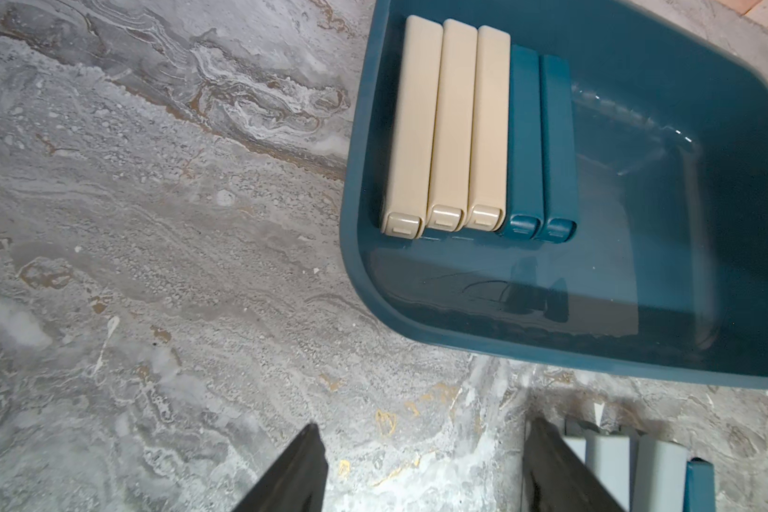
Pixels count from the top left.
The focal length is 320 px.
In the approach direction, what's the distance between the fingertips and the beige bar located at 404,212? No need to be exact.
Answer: 0.12 m
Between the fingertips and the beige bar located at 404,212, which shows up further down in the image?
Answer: The fingertips
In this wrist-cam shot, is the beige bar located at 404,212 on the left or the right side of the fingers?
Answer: Left
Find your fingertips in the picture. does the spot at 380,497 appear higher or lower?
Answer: Lower
